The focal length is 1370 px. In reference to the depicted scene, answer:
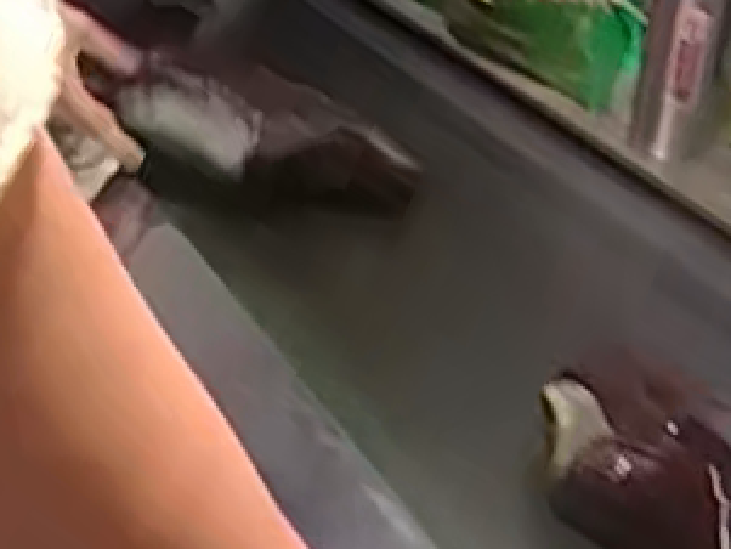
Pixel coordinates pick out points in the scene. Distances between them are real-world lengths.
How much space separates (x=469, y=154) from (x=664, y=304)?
0.326 metres

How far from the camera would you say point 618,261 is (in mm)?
1118

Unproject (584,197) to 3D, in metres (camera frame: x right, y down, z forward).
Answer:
(0.213, -0.074, 1.336)

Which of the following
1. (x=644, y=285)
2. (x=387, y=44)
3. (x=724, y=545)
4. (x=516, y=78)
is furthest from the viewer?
(x=387, y=44)

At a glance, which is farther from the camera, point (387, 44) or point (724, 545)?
point (387, 44)

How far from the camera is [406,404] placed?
44.15 inches

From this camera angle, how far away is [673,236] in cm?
126.2

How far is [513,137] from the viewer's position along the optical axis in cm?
142.8

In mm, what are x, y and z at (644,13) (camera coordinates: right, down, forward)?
(266, -248, 1310)

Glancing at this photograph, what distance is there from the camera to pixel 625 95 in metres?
1.348

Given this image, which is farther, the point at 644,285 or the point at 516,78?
the point at 516,78

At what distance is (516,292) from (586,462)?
0.302 m

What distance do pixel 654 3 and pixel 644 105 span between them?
3.79 inches

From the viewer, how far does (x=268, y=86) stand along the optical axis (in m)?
1.225

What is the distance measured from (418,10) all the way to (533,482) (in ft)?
2.956

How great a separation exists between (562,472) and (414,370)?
30.1 centimetres

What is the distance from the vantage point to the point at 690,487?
799 mm

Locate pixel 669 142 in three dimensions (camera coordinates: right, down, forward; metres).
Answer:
(0.292, -0.127, 1.323)

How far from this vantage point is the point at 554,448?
2.845 ft

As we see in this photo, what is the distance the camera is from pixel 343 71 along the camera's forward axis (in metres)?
1.729

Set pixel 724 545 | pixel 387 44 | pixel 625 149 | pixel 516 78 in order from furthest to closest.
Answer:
pixel 387 44 → pixel 516 78 → pixel 625 149 → pixel 724 545

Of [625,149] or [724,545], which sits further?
[625,149]

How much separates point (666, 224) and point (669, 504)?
519 mm
